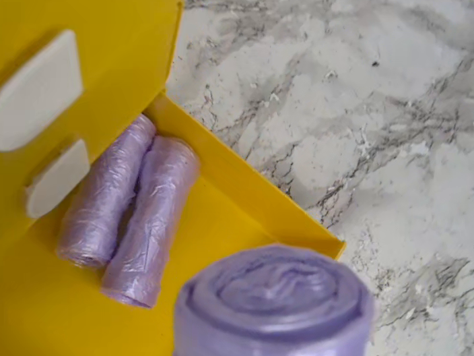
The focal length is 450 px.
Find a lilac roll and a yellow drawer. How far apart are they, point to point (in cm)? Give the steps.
Lilac roll: pixel (170, 166), depth ≈ 30.2 cm
Yellow drawer: pixel (67, 354), depth ≈ 29.0 cm
Offset across the image ≈ 13.1 cm
Depth offset = 30.2 - 29.0 = 1.2 cm
Total distance = √(offset across the image² + depth offset²) = √(13.1² + 1.2²) = 13.2 cm
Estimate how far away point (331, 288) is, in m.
0.08
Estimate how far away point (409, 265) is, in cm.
37.8
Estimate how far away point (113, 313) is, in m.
0.30
